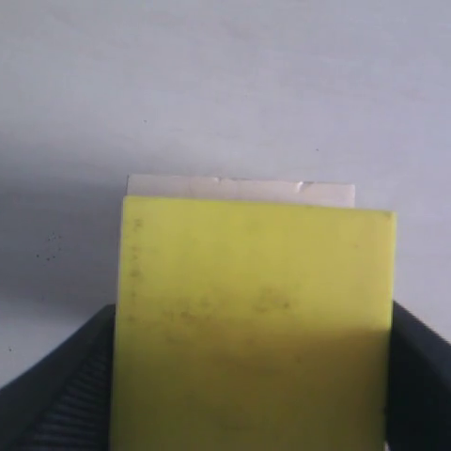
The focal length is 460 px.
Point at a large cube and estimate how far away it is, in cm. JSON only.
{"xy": [239, 191], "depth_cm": 16.1}
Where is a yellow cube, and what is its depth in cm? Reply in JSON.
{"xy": [253, 320], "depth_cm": 10.2}
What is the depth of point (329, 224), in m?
0.104
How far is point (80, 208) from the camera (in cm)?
24.3
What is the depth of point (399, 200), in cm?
23.8
